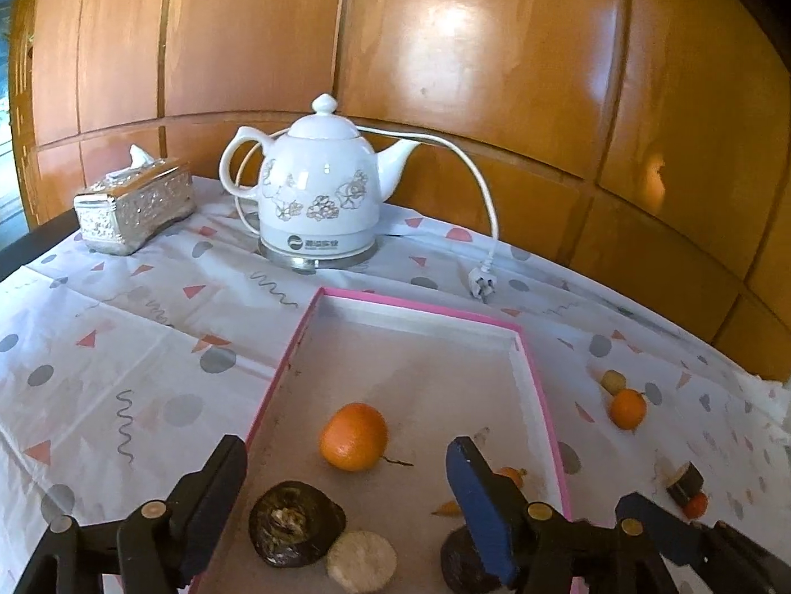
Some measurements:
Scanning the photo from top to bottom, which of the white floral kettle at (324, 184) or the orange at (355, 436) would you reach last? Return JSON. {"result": "the orange"}
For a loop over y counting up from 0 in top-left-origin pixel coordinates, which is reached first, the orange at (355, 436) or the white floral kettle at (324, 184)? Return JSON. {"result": "the white floral kettle"}
